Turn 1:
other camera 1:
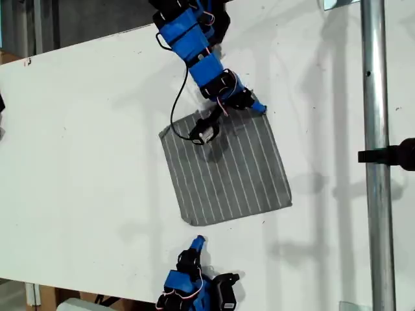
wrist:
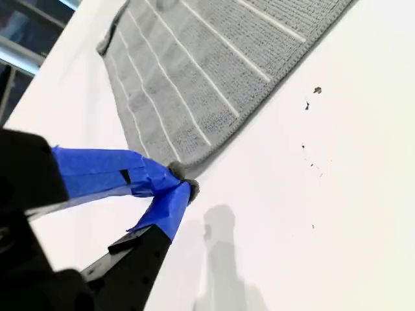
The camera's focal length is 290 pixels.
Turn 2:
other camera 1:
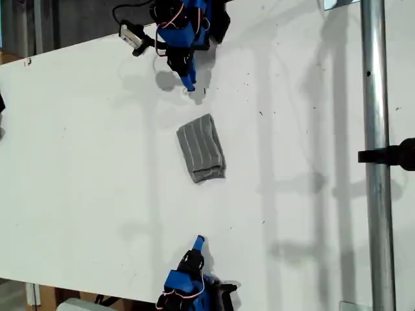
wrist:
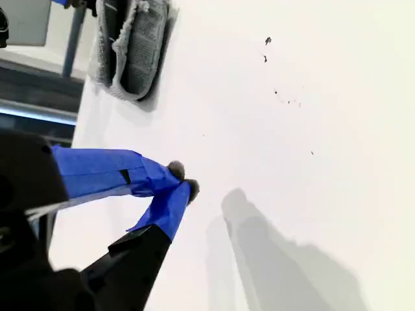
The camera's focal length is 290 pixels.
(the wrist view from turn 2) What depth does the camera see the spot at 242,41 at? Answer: 15.6 centimetres
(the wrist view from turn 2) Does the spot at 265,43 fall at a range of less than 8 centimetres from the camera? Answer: No
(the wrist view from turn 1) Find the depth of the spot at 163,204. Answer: 11.5 centimetres
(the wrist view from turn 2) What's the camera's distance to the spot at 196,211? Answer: 16.8 centimetres
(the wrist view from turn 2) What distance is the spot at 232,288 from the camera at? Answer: 13.3 centimetres
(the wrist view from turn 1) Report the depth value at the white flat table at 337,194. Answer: 11.4 centimetres
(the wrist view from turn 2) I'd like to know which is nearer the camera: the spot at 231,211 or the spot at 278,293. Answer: The spot at 278,293
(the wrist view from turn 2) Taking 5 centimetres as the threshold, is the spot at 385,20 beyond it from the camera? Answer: Yes
